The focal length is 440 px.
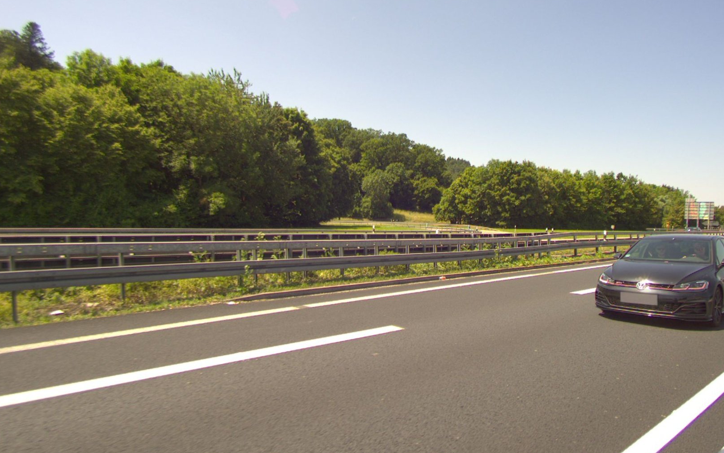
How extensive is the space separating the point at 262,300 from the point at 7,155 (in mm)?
30720

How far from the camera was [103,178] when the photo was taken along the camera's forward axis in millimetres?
33487

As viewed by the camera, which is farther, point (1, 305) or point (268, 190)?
point (268, 190)

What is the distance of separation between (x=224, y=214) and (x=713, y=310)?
39.8 meters

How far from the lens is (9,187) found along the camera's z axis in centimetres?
2928

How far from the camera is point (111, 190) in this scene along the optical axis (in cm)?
3325

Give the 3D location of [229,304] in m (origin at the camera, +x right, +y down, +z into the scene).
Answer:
(-2.62, 1.48, 8.92)

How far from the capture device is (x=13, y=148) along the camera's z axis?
30.2 m

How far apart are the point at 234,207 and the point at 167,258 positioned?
2963 centimetres

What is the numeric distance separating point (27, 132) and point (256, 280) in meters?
29.5

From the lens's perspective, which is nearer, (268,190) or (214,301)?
(214,301)

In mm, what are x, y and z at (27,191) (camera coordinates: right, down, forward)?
(-22024, -2182, 30314)

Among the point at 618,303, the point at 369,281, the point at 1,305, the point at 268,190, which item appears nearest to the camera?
the point at 618,303

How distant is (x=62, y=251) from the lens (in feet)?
26.3

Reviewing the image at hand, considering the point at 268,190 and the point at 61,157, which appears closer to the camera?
the point at 61,157

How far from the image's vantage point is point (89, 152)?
32.4m

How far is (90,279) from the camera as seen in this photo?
8126mm

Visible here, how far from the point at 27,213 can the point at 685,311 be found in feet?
118

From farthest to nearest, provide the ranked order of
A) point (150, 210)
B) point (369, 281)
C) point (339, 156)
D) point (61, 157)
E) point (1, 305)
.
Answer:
point (339, 156)
point (150, 210)
point (61, 157)
point (369, 281)
point (1, 305)

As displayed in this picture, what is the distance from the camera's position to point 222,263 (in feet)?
31.9

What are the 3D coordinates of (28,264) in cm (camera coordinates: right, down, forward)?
(-679, 75, 938)

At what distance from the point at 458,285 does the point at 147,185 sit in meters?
36.1

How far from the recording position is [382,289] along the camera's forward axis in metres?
11.0
